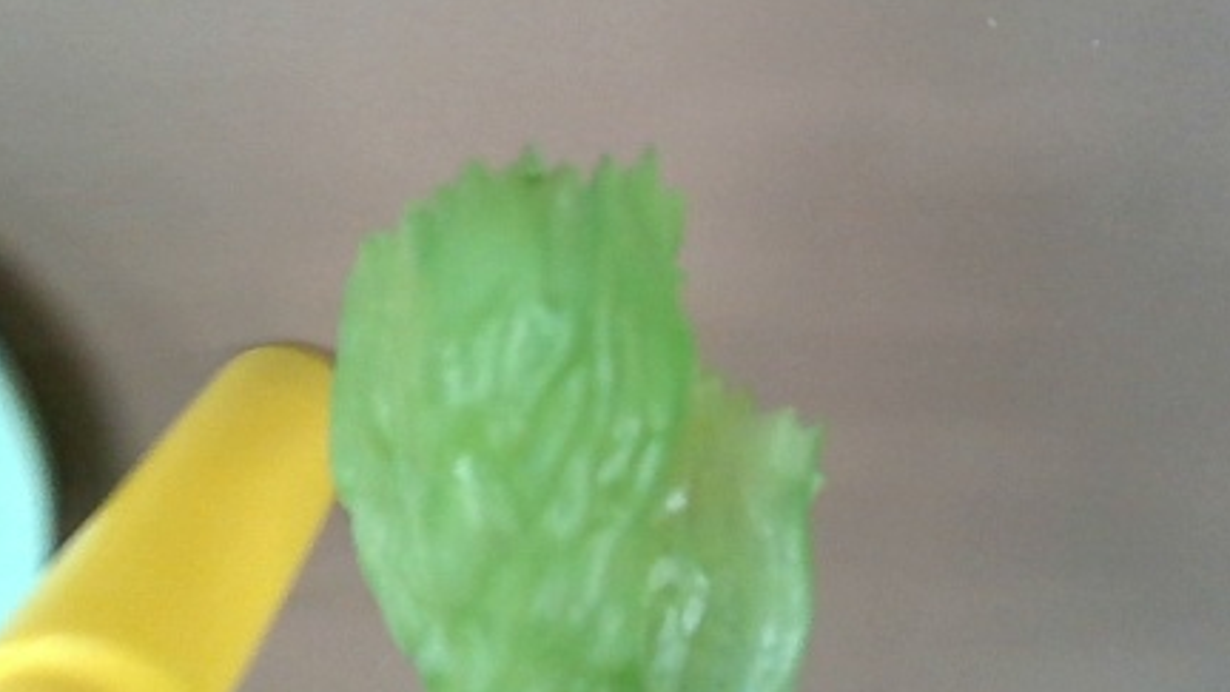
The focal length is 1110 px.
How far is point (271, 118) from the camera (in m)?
0.30
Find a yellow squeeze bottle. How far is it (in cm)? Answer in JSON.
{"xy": [132, 645], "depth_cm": 21.2}
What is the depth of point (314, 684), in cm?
38.2
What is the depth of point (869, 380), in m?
0.33
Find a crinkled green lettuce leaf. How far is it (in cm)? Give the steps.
Position in the image: (582, 516)
Endpoints: (363, 563), (810, 563)
Span in the image = 810 - 363 = 447 px
True span ≈ 4.7 cm
Distance from the camera = focal length * true span / span in the image = 1110 * 4.7 / 447 = 11.7 cm
